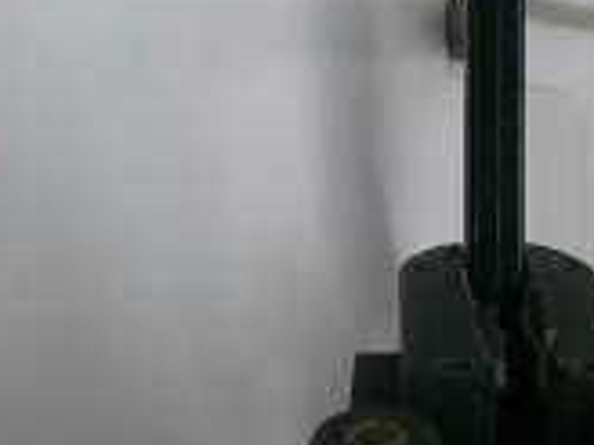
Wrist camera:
Is point (447, 280) located more distant from the camera compared to point (592, 370)?
yep
Which is closer: point (512, 204), point (479, 396)? Reply in plain English.
It's point (479, 396).
which is nearer, point (566, 338) or point (465, 273)
Reply in plain English.
I'd say point (566, 338).
How far apart are point (479, 396) and point (592, 370) in real space, point to point? Reply in plain English.
They're about 0.012 m apart.
